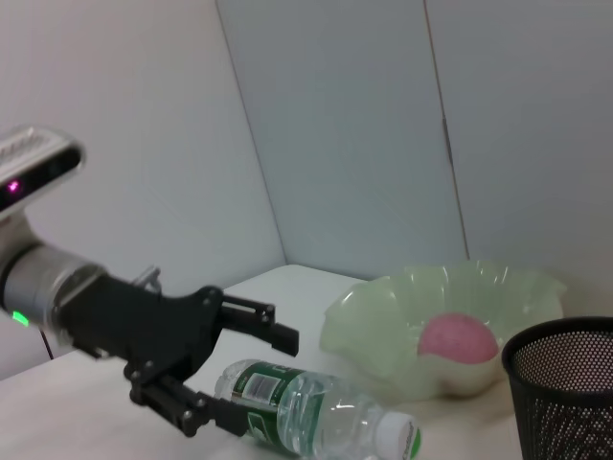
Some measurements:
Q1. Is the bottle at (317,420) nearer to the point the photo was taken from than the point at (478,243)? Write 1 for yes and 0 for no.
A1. 1

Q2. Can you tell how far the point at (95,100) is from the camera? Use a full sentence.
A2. The point at (95,100) sits 803 millimetres from the camera.

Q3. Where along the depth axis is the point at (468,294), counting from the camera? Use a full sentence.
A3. Judging by eye, the point at (468,294) is 594 millimetres from the camera.

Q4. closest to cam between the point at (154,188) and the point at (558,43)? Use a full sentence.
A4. Of the two, the point at (154,188) and the point at (558,43), the one nearest the camera is the point at (558,43).

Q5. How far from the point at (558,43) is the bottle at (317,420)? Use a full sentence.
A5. Measured in 3D, the distance from the bottle at (317,420) to the point at (558,43) is 349 millimetres.

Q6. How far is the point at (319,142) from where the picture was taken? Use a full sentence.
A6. The depth at the point at (319,142) is 784 millimetres.

